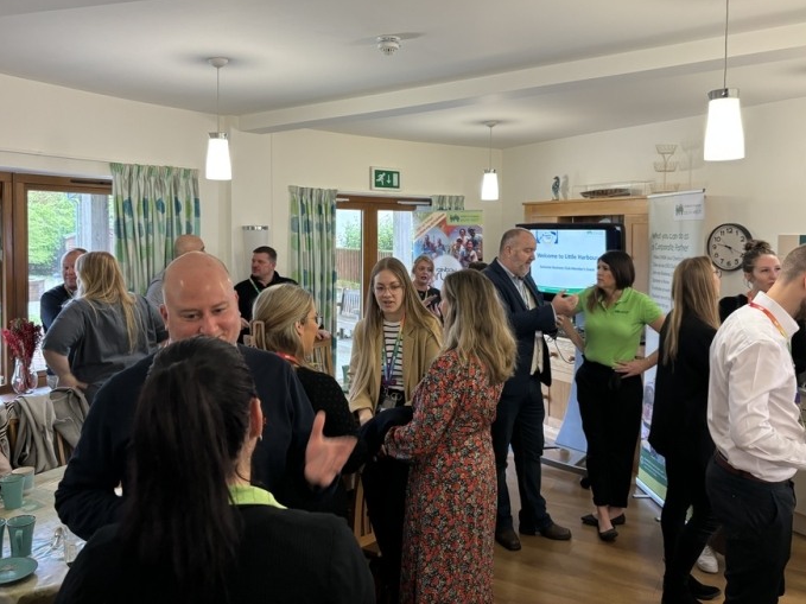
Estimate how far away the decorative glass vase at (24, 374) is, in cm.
307.6
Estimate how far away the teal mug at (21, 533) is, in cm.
172.3
